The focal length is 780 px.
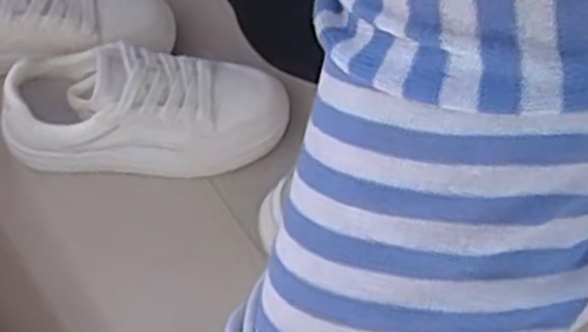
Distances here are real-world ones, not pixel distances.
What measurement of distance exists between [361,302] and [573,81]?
72 mm

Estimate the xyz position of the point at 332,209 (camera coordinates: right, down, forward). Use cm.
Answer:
(1.0, 1.1, 20.8)

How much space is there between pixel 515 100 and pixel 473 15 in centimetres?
2.1

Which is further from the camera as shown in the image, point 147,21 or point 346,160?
point 147,21

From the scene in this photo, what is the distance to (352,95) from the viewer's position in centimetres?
20.3

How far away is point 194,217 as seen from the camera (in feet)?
2.094

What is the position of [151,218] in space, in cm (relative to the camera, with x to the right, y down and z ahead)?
(-11.6, 4.3, 63.2)

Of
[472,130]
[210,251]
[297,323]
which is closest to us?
[472,130]

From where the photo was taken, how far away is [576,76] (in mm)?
177

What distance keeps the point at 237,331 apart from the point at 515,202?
0.304ft

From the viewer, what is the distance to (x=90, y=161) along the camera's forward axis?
0.634m

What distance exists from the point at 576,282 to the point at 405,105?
64 millimetres

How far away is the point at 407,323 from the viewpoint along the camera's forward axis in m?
0.197

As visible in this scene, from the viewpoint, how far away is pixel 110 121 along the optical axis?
584mm

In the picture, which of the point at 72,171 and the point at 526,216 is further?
the point at 72,171

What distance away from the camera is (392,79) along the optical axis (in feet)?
0.629

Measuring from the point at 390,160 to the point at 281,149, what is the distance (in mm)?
468

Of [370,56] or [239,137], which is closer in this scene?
[370,56]

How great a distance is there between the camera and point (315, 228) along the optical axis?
21.1 cm

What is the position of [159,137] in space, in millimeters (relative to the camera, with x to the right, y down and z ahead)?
(-105, -22, 607)

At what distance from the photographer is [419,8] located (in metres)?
0.187

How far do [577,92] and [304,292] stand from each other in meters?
0.083

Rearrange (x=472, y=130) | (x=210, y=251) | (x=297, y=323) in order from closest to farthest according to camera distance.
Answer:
(x=472, y=130), (x=297, y=323), (x=210, y=251)
